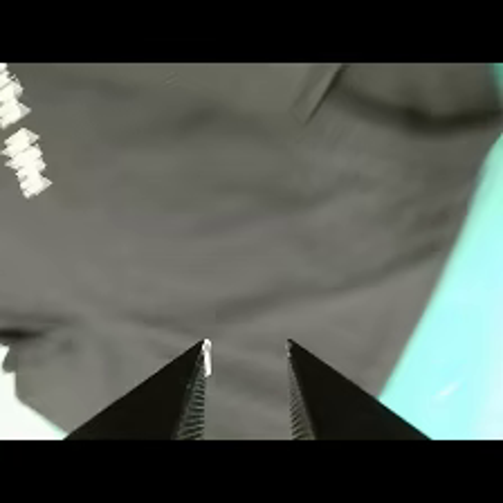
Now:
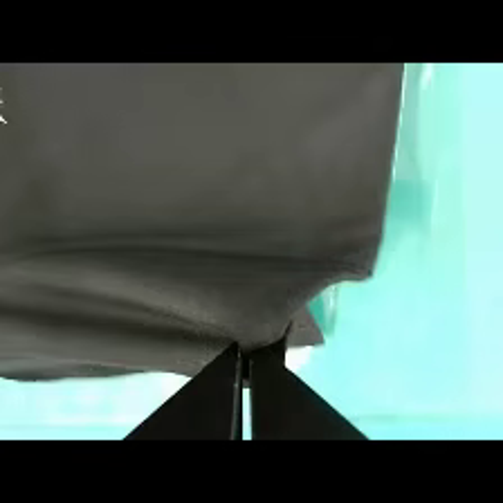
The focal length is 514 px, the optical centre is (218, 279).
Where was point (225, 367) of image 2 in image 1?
on the gripper
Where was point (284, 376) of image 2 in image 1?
on the gripper
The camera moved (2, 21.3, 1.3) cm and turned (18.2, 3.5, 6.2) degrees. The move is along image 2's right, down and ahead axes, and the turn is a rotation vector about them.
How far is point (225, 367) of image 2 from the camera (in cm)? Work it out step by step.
In image 1: it moves with the camera, so can't triangulate
Estimated depth ≈ 14.3 cm
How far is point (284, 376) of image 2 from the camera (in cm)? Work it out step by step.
In image 1: it moves with the camera, so can't triangulate
Estimated depth ≈ 13.5 cm
